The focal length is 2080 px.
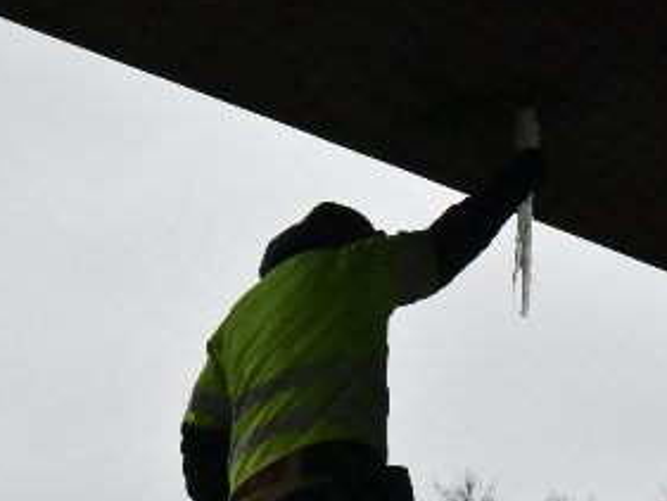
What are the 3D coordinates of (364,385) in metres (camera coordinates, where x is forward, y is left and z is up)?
(5.68, -0.08, -0.37)

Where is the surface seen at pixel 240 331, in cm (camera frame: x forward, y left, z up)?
(591, 26, -23)

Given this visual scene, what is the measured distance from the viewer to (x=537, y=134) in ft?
23.6

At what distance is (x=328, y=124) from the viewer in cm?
712

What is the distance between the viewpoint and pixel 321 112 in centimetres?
706

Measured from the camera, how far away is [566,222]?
7833 mm

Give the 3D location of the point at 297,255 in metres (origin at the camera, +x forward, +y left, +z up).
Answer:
(5.93, 0.10, -0.01)

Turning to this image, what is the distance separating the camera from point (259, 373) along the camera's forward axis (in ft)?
18.9

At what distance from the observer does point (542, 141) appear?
23.9ft

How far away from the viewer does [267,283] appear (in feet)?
19.5

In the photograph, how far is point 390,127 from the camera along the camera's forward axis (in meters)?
7.18

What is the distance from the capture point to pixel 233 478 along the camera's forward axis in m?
5.70
